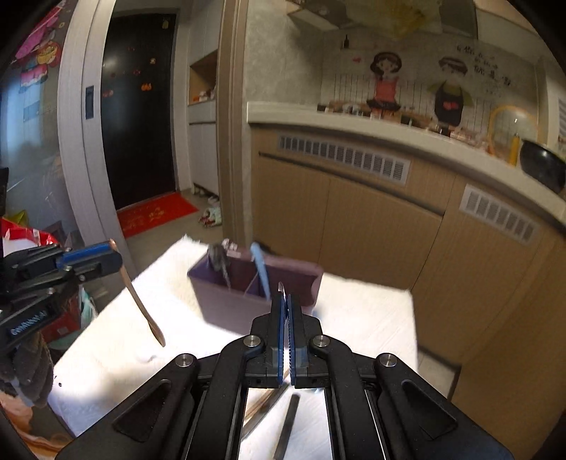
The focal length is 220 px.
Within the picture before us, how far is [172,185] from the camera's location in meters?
2.219

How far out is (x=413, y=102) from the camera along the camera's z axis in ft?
2.808

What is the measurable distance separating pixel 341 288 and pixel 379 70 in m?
1.265

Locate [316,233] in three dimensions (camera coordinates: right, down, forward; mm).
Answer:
(146, -27, 970)

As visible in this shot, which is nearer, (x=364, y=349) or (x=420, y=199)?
(x=364, y=349)

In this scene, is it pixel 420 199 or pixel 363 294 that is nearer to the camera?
pixel 363 294

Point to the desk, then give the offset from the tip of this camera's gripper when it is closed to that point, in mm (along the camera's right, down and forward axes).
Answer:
(371, 318), offset (164, 112, 238)

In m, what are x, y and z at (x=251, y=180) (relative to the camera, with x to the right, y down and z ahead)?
(-0.182, -0.331, 1.178)

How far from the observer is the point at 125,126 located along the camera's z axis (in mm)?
1544

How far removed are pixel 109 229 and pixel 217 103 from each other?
0.824 metres

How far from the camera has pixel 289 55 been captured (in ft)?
3.059

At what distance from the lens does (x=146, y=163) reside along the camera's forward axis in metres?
1.890

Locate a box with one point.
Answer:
[255, 293]

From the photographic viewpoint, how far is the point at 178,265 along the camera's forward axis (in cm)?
47.1

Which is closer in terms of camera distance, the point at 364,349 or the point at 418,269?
the point at 364,349

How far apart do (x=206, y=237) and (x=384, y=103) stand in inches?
58.32

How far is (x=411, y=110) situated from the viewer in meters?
0.889

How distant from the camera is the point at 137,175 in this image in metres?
1.878

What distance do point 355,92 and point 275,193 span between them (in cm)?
83.5
